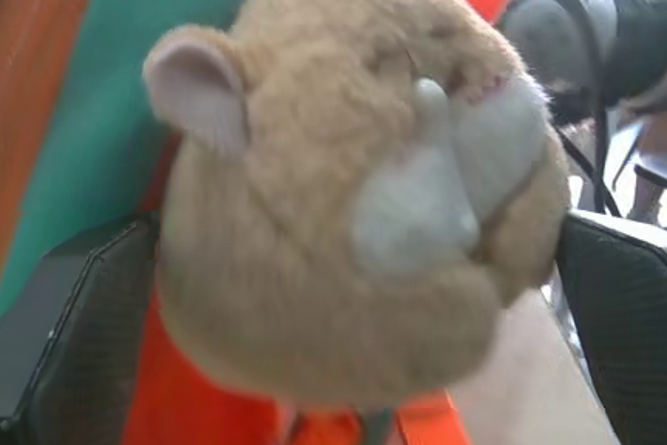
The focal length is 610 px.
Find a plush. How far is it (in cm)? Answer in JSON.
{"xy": [368, 197], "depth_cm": 8.5}
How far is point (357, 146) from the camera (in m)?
0.085
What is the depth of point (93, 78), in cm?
9.9
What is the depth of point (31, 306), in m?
0.067
